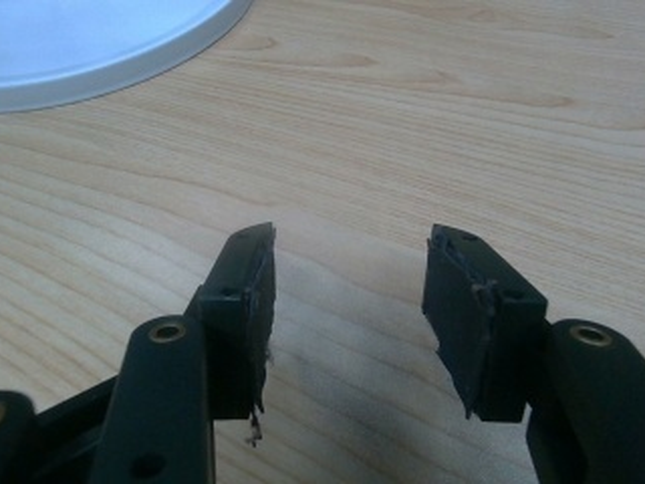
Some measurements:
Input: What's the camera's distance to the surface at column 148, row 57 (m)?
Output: 0.194 m
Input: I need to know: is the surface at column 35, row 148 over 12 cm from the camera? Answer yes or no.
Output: yes
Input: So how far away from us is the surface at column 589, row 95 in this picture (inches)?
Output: 7.2 in
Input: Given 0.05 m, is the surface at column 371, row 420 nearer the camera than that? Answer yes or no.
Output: no
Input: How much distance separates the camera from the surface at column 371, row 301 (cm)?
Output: 12.8 cm
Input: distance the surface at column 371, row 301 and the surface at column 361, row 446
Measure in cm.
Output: 4.0 cm
